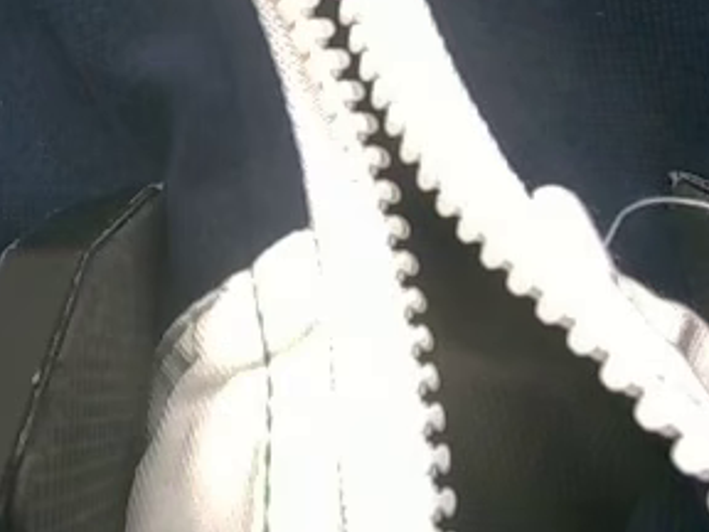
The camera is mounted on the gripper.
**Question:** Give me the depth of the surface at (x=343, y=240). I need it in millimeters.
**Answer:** 93 millimeters

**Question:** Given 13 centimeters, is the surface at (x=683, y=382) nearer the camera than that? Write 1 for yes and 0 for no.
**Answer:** 1

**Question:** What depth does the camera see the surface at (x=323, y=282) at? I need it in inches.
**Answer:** 4 inches

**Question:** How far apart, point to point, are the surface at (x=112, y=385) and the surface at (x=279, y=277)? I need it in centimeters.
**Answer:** 2 centimeters

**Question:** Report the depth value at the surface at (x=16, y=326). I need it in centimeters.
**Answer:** 7 centimeters

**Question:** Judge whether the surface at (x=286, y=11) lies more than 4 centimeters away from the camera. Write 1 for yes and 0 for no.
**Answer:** 1

